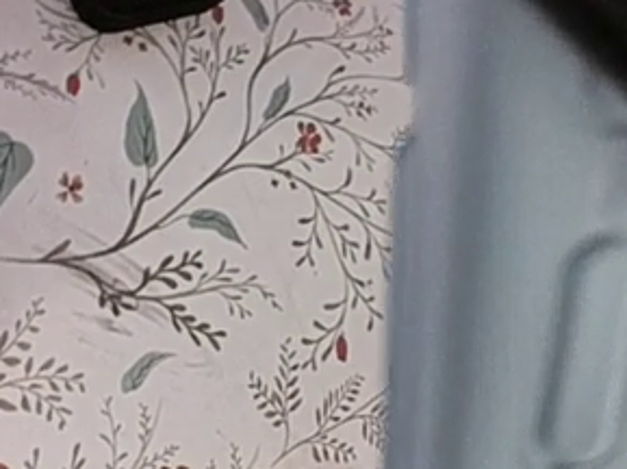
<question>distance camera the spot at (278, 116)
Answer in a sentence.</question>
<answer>The spot at (278, 116) is at a depth of 318 mm.</answer>
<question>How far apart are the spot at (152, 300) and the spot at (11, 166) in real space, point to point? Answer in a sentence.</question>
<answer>A straight line from the spot at (152, 300) to the spot at (11, 166) would be 66 mm long.</answer>
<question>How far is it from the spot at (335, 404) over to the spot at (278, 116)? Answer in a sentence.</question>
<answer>The spot at (335, 404) and the spot at (278, 116) sit about 125 mm from each other.</answer>
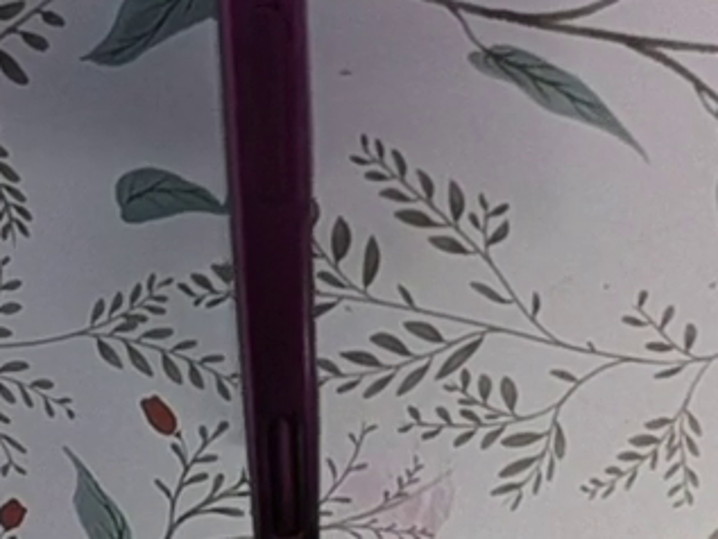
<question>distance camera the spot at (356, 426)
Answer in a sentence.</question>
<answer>The spot at (356, 426) is at a depth of 163 mm.</answer>
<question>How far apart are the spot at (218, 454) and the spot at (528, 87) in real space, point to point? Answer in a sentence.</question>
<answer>A straight line from the spot at (218, 454) to the spot at (528, 87) would be 101 mm long.</answer>
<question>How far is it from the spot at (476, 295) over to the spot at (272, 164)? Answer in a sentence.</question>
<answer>The spot at (476, 295) and the spot at (272, 164) sit about 97 mm from each other.</answer>
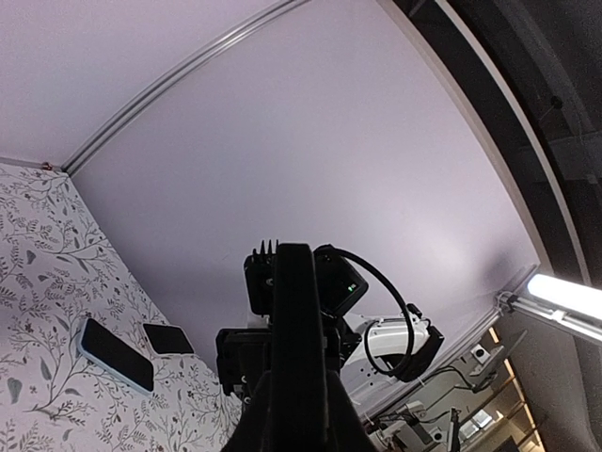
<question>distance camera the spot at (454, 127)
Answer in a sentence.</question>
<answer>The spot at (454, 127) is at a depth of 779 mm.</answer>
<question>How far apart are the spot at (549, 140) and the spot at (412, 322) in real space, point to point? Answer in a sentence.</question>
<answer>A straight line from the spot at (549, 140) to the spot at (412, 322) would be 2314 mm long.</answer>
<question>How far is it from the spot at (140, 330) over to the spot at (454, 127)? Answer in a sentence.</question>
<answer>The spot at (140, 330) and the spot at (454, 127) sit about 897 mm from each other.</answer>
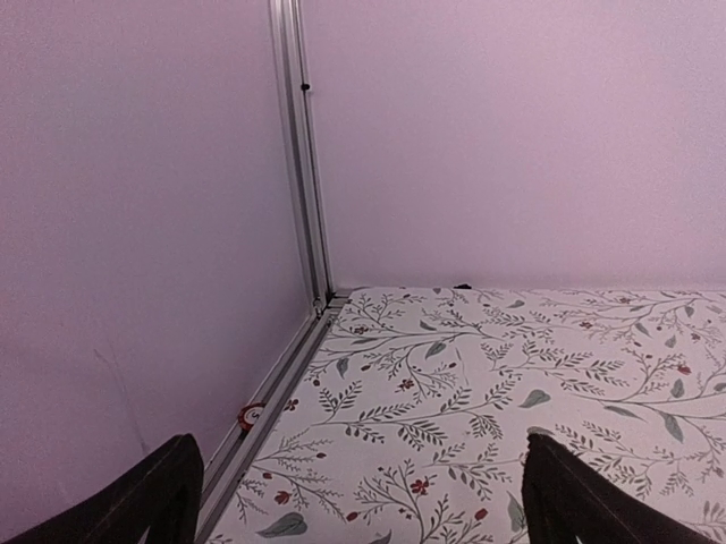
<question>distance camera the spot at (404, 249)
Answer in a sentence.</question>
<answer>The spot at (404, 249) is at a depth of 525 mm.</answer>
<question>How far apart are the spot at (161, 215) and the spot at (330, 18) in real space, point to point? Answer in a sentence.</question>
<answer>A straight line from the spot at (161, 215) to the spot at (330, 18) would be 336 mm long.</answer>
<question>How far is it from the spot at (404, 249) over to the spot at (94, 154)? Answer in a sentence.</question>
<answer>The spot at (404, 249) and the spot at (94, 154) sit about 401 mm from each other.</answer>
